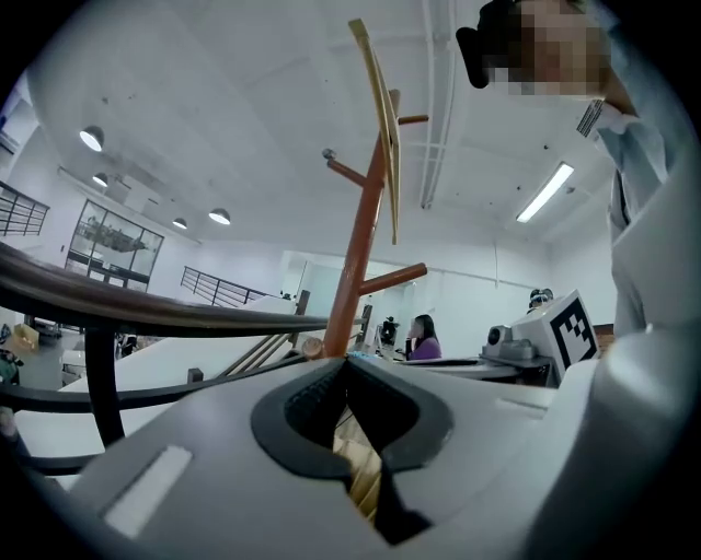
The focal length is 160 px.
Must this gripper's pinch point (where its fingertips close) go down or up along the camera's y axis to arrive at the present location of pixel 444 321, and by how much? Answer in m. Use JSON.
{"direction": "down", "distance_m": 0.754}

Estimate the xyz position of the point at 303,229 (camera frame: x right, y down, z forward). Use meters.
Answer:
(-1.007, -1.097, 3.591)

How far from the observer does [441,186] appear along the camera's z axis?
95.22 inches

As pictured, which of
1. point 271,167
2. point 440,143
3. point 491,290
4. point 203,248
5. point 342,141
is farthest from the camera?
point 203,248

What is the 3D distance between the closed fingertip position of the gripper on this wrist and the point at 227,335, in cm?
44.2

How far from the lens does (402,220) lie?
3107 mm

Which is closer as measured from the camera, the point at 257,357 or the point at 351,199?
the point at 257,357

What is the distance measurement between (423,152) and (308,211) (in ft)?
8.710

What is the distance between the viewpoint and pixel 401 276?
0.657 ft

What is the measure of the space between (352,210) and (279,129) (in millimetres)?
2067

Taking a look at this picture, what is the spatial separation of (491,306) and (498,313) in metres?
0.201

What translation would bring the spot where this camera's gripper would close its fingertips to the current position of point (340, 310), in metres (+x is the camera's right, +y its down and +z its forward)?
(-0.018, -0.014, 0.084)

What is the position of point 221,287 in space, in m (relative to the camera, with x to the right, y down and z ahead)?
(-3.370, 0.258, 3.777)

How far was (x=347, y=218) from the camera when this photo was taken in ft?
11.127

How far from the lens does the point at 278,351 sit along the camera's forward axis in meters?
2.798

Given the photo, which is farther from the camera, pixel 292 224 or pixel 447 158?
pixel 292 224

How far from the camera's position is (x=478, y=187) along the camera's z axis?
219.9cm

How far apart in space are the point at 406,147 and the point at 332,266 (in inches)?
126.14

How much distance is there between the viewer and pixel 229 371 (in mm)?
1821

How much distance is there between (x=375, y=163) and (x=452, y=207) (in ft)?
11.709

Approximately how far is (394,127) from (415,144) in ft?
8.486

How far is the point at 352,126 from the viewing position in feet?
6.270

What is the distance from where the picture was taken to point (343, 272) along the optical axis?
0.677 feet

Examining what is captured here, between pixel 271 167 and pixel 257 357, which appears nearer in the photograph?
pixel 257 357

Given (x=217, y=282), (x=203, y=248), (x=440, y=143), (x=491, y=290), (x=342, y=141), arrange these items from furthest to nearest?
(x=203, y=248), (x=217, y=282), (x=491, y=290), (x=342, y=141), (x=440, y=143)

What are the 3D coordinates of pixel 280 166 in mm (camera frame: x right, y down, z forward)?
(-1408, -2316, 2934)

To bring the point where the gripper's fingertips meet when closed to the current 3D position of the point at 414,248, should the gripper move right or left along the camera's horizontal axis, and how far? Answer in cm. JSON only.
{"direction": "right", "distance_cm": 123.7}
